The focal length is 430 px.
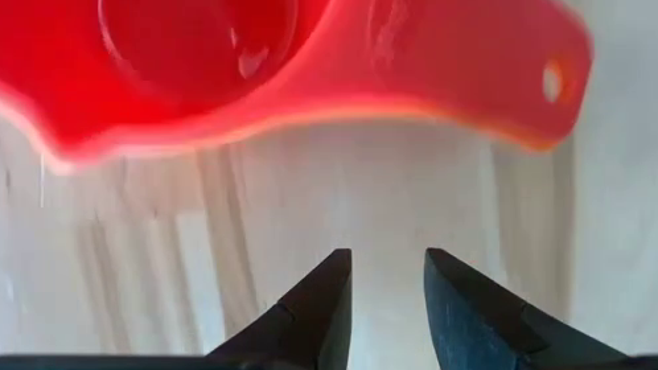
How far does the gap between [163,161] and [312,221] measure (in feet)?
0.163

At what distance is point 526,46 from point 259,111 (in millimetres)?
60

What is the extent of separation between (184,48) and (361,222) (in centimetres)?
7.5

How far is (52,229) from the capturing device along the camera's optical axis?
134 mm

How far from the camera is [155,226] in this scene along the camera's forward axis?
13.6 cm

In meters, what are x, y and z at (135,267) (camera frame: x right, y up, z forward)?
(-0.060, -0.026, 0.136)

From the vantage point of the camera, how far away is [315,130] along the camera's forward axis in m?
0.138

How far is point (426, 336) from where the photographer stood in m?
0.142

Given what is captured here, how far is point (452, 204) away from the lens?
14.1 cm

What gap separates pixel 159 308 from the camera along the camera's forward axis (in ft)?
0.449

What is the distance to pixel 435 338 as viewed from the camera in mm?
94

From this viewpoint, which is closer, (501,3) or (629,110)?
(501,3)

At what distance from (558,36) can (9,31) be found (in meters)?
0.116

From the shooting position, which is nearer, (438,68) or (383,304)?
(438,68)

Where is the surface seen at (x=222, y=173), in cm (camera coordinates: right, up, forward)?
(-3.3, 0.3, 13.6)

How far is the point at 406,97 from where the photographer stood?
8.3cm

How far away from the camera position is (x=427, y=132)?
14.0 cm

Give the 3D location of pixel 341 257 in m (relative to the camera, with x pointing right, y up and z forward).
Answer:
(0.003, -0.017, 0.099)

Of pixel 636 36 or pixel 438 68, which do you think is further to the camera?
pixel 636 36

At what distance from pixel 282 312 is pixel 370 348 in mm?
81

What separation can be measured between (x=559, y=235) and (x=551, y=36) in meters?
0.077
